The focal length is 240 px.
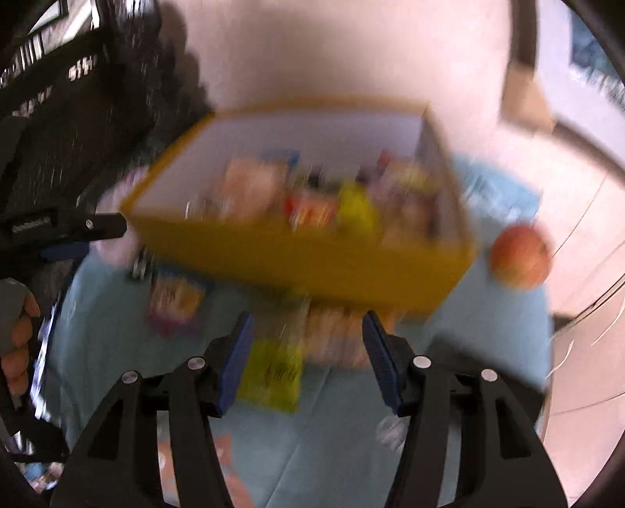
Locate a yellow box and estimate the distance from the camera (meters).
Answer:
(305, 262), 0.166 meters

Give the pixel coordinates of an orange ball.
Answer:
[520,258]

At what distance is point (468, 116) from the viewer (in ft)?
0.93

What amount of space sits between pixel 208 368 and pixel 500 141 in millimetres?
487

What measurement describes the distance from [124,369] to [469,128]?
0.63 meters

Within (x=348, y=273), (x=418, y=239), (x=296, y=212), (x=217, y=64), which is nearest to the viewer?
(x=348, y=273)

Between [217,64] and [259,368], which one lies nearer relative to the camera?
[259,368]

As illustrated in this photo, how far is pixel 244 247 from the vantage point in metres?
0.17

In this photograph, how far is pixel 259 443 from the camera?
166 mm

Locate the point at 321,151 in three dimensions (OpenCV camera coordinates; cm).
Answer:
(1.6, -15.7, 33.6)

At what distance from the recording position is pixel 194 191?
12.54 inches

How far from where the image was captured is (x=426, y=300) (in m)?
0.17

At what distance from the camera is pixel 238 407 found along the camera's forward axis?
188 mm

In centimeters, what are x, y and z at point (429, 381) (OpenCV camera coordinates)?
(3.7, 3.9, 6.1)

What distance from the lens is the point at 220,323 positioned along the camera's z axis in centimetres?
24.1

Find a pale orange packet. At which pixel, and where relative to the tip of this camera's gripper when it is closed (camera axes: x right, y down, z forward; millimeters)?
(336,336), offset (20, 30, 62)

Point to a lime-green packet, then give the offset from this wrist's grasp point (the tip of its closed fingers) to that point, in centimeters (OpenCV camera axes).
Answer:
[274,373], offset (-3.0, 5.6, 4.3)

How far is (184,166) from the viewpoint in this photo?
0.946 ft

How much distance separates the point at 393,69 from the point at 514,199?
0.916 feet

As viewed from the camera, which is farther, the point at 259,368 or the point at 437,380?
the point at 259,368

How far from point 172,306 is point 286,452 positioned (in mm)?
182
